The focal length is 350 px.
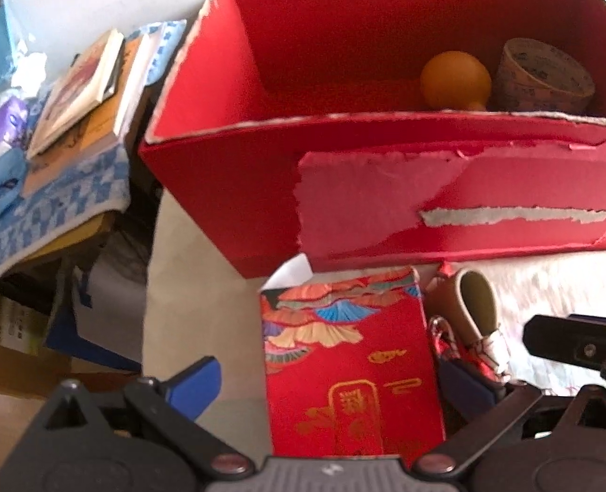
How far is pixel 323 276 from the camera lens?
0.200 metres

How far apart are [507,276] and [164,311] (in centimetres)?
21.4

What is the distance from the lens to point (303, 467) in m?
0.057

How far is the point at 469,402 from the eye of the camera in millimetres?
96

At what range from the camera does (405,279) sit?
152 millimetres

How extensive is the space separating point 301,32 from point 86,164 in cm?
23.4

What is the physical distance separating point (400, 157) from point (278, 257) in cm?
9.6

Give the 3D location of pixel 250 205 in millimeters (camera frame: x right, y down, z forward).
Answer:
(-20, -16, 134)

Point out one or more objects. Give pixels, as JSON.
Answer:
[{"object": "ornament", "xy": [470, 312]}, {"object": "tape roll", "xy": [543, 78]}, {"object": "red patterned gift box", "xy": [352, 373]}, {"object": "big red cardboard box", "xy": [418, 189]}]

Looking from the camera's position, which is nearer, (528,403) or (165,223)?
(528,403)

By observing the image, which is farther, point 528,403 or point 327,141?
point 327,141

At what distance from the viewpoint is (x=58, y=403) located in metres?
0.071

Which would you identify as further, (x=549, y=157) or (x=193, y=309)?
(x=193, y=309)

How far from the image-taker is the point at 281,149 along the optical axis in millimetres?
104

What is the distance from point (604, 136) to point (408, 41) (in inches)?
7.06

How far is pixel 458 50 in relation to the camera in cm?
22.2

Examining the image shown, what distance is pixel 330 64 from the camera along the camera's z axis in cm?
24.1

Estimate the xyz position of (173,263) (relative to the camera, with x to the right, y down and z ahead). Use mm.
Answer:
(-88, 11, 227)
